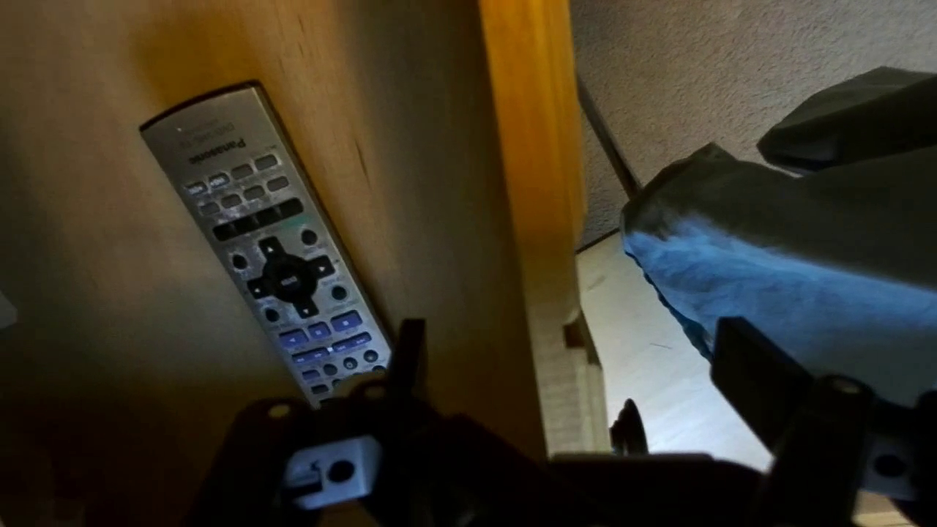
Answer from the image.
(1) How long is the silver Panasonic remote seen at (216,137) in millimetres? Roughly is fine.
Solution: around 129mm
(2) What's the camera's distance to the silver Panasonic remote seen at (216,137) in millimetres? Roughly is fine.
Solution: around 200mm
